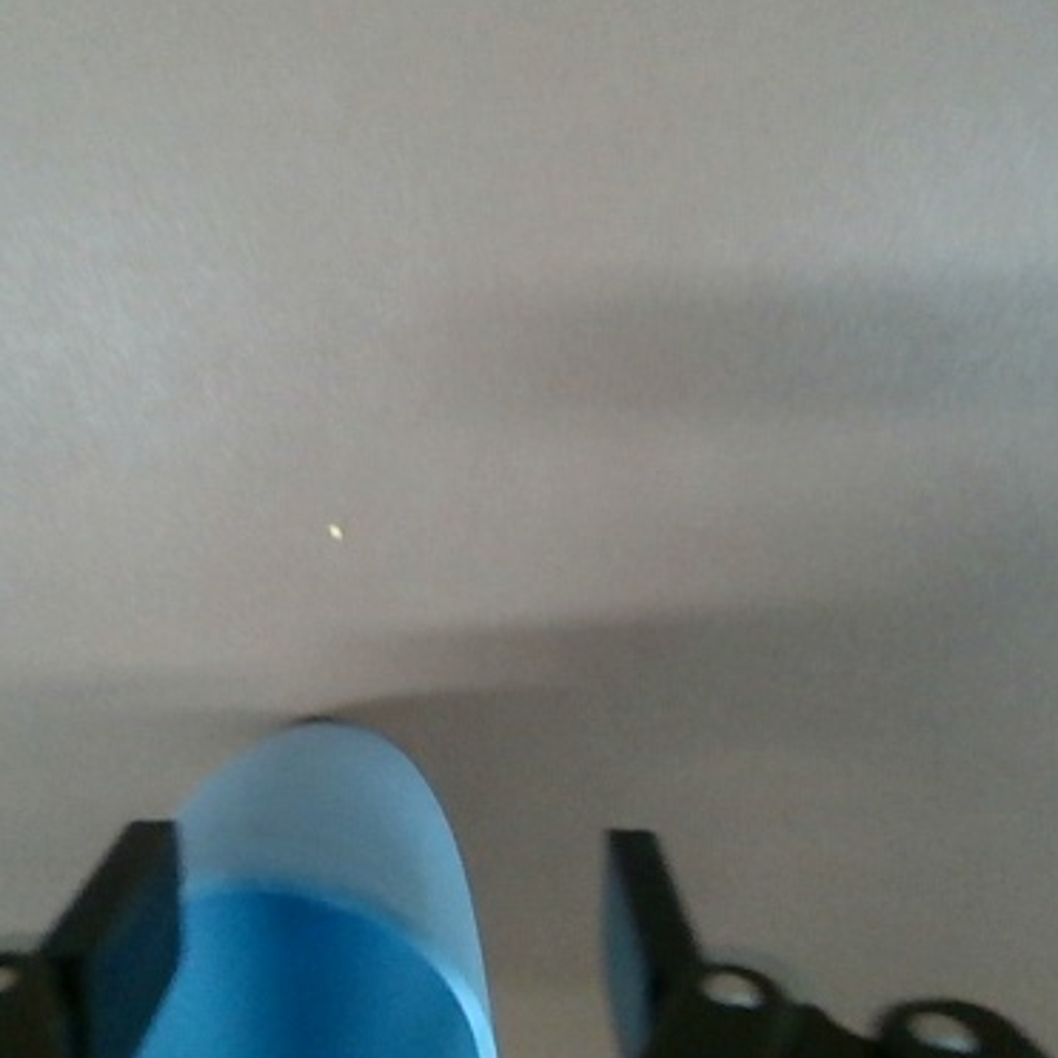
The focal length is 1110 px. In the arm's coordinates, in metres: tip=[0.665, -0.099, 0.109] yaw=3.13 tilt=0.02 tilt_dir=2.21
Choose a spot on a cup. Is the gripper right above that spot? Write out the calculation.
Cup: at (383, 891)
Where the gripper would land: (414, 707)
Error right in the picture ≈ -0.002 m
Error up in the picture ≈ -0.006 m
Picture right, in the arm's axes = (cos(yaw), sin(yaw)) = (cos(3.13), sin(3.13)) = (-1.000, 0.012)
Picture up, in the arm's axes = (-sin(yaw), cos(yaw)) = (-0.012, -1.000)
Move = error right × picture right + error up × picture up = -0.002 × (-1.000, 0.012) + (-0.006) × (-0.012, -1.000) = (0.002, 0.006) m
New position = tip + move = (0.665, -0.099) + (0.002, 0.006) = (0.667, -0.093) m
Length of the move = √(0.002² + 0.006²) = 0.006 m
Lined up (within 0.02 m)? 0.006 < 0.02, so yes
